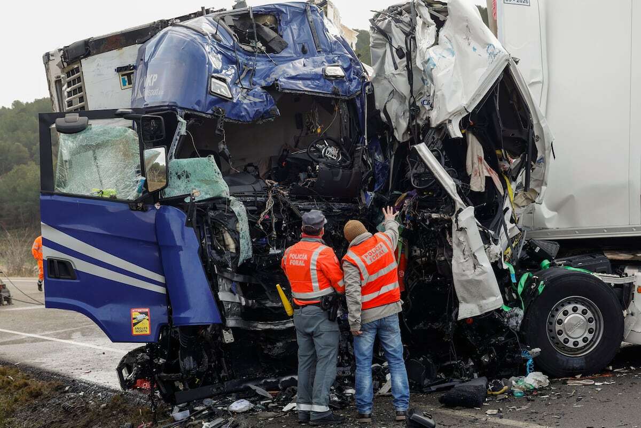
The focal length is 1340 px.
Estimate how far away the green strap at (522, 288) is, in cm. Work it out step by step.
Opposite edges: (528, 272), (522, 308)
Real size ≈ 31.2 cm
Size in the image = √((528 − 522)² + (308 − 272)²) = 36 px
Distance from the camera = focal length × real size / size in the image = 1340 × 31.2 / 36 = 1161.3 cm
